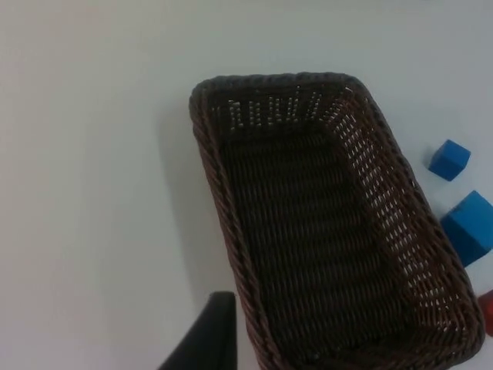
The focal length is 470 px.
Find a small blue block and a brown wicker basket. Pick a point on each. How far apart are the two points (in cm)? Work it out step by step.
Small blue block: at (449, 161), depth ≈ 52.1 cm
Brown wicker basket: at (351, 279), depth ≈ 43.4 cm
Gap across the image ≈ 16.9 cm
Depth gap = 52.1 − 43.4 = 8.7 cm
Straight-line distance = √(gap across the image² + depth gap²) = √(16.9² + 8.7²) = 19.0 cm
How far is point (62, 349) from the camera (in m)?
0.358
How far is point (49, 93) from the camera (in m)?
0.481
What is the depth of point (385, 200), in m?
0.461
